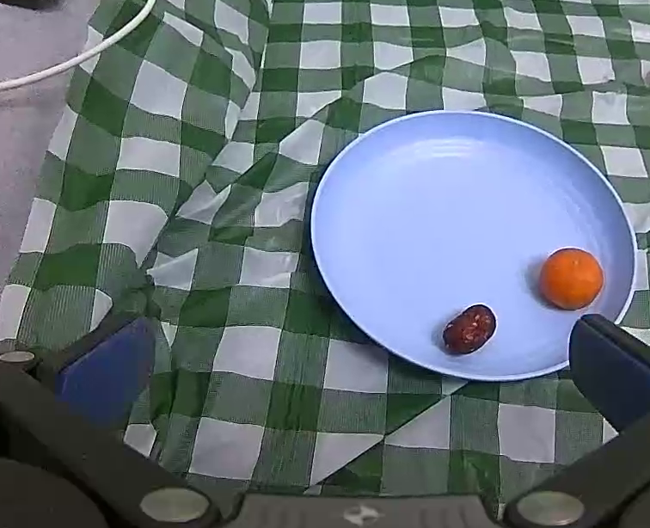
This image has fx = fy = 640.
Is the point at (x=382, y=443) farther from the camera than the point at (x=0, y=329)? Return a boolean.

True

the depth at the point at (x=298, y=64)?

About 48 cm.

I'd like the distance from the camera to the point at (x=438, y=280).

About 37 cm.

Taking depth into account, what's the distance between the point at (x=139, y=86) and the point at (x=0, y=329)?

About 18 cm.

Estimate, in the real 3D scene, the distance from the point at (x=494, y=128) to the point at (x=298, y=64).

About 16 cm.

Report the depth value at the point at (x=131, y=130).

About 33 cm.

I'd like the distance from the camera to the point at (x=139, y=86).

About 35 cm.

